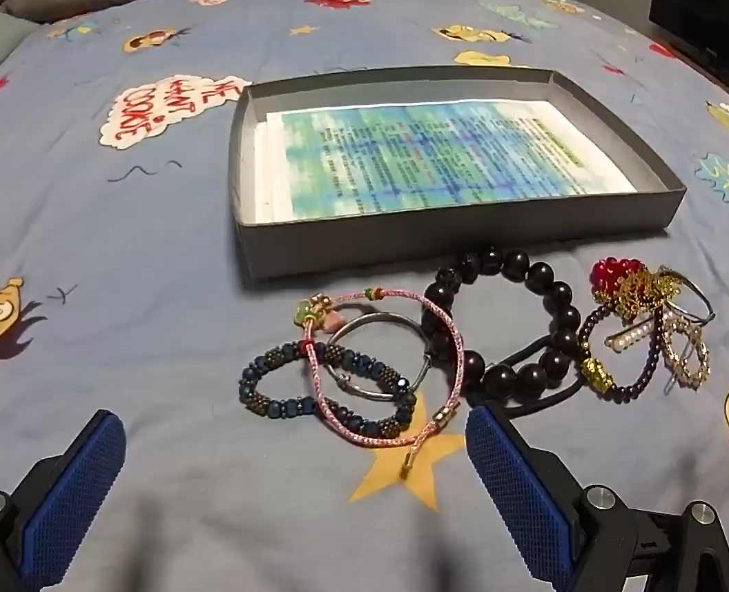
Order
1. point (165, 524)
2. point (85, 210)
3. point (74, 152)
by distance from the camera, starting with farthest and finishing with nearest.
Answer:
point (74, 152) → point (85, 210) → point (165, 524)

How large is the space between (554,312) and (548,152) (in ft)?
0.55

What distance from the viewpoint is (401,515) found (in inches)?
5.67

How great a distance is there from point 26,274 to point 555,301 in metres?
0.31

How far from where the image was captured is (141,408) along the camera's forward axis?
16.0cm

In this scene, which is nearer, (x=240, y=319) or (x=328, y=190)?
(x=240, y=319)

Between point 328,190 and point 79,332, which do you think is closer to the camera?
point 79,332

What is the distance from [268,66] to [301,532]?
0.45 meters

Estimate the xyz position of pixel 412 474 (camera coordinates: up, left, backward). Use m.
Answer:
(-0.069, -0.020, -0.155)

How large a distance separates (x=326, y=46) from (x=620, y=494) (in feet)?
1.72

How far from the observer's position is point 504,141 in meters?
0.31

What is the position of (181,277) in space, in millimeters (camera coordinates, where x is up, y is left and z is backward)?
(10, 99, -216)

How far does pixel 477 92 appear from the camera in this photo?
348mm

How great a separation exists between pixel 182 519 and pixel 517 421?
14.0 cm

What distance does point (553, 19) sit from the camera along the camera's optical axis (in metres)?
0.66

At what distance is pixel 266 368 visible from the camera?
180 millimetres

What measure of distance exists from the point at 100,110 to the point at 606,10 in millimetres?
2097

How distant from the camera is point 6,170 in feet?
0.92

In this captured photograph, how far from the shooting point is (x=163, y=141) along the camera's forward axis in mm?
306

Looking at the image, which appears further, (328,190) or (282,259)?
(328,190)

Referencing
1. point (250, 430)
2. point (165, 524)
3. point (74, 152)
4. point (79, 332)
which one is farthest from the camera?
point (74, 152)

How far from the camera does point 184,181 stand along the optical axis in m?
0.27

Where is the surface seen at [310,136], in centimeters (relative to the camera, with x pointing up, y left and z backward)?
(12.3, 3.9, -31.0)
